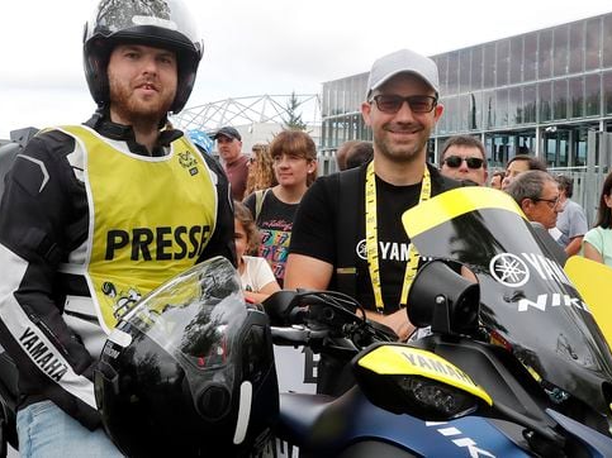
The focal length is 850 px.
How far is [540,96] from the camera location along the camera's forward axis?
28.1 metres

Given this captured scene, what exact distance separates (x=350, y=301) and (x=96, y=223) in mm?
777

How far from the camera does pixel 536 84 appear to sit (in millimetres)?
28270

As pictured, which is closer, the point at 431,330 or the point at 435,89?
the point at 431,330

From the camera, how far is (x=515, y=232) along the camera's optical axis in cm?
205

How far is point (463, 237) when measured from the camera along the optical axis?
2038 mm

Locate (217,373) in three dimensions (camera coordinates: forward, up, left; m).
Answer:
(1.92, -0.33, 0.20)

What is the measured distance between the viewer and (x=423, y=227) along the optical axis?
2.10 metres

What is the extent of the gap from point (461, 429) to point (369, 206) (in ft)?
4.80

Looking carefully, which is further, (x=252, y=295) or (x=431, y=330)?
(x=252, y=295)

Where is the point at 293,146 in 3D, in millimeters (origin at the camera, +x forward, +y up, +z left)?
(5937, 577, 88)

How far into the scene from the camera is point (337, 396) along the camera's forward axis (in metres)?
2.35

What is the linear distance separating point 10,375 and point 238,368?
3.47 ft

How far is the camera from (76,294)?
2529 mm

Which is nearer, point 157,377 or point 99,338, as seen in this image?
point 157,377

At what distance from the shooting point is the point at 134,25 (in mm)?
2599

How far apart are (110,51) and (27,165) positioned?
50cm

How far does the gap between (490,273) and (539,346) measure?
21 centimetres

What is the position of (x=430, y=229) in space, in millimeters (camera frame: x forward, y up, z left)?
(2078, -2, -302)

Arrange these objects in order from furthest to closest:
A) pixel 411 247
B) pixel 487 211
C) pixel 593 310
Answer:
pixel 411 247, pixel 593 310, pixel 487 211

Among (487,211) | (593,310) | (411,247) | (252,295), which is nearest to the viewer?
(487,211)

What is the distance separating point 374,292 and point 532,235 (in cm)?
104

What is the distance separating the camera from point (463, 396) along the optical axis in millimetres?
1652
